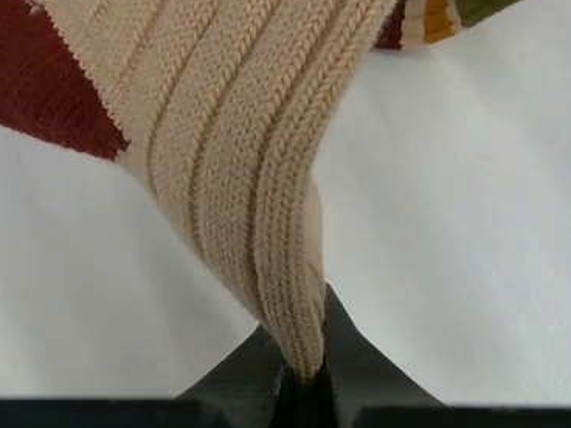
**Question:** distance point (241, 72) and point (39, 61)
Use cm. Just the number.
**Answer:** 4.7

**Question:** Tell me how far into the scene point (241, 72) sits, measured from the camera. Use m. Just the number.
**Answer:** 0.074

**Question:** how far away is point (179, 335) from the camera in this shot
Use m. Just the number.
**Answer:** 0.242

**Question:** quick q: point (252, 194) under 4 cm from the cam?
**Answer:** no

